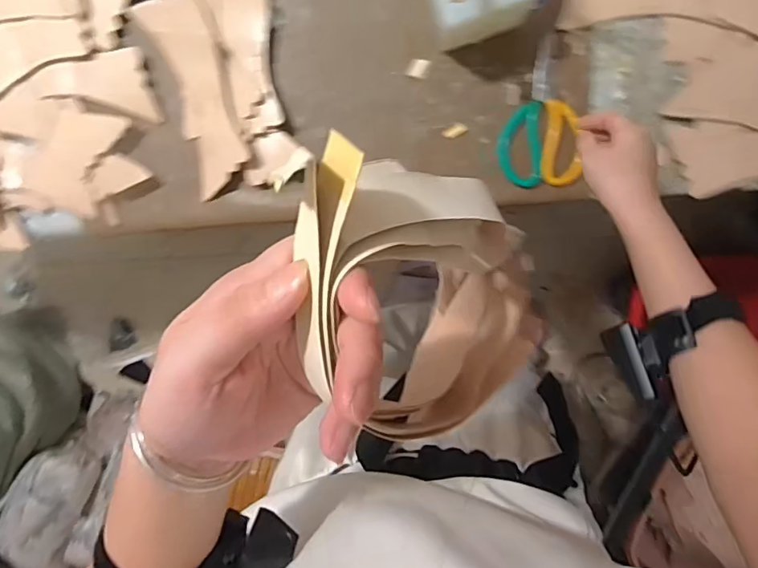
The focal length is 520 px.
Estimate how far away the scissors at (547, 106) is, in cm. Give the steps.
Edges: (546, 35), (559, 187)
True span across the view ≈ 18.9 cm
Span in the image = √((559 - 546)² + (187 - 35)²) = 153 px
Depth = focal length · true span / span in the image = 520 · 18.9 / 153 = 64.2 cm
